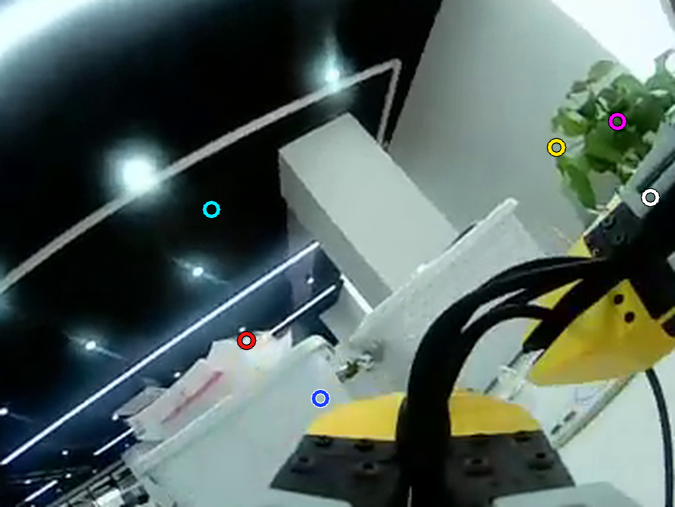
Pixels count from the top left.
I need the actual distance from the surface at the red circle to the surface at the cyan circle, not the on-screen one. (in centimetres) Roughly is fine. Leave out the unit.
333
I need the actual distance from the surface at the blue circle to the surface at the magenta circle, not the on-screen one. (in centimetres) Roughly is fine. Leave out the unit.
78
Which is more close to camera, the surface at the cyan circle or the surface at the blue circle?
surface at the blue circle
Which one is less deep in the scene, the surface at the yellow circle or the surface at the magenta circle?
surface at the magenta circle
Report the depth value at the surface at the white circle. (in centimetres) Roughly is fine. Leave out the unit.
11
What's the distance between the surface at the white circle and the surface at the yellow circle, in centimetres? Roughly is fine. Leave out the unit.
307
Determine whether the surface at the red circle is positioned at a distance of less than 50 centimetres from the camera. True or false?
false
